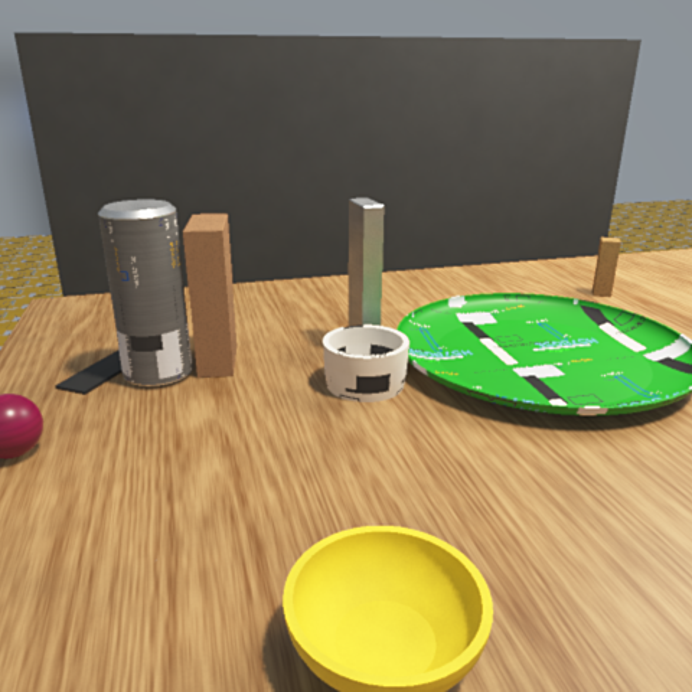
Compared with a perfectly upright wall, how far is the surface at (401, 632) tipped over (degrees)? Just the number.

90

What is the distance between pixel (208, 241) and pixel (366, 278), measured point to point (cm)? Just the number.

12.8

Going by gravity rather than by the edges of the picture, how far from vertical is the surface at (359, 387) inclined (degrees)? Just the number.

5

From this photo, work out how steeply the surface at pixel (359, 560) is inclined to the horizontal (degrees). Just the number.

59

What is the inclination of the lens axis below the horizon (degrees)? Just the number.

23

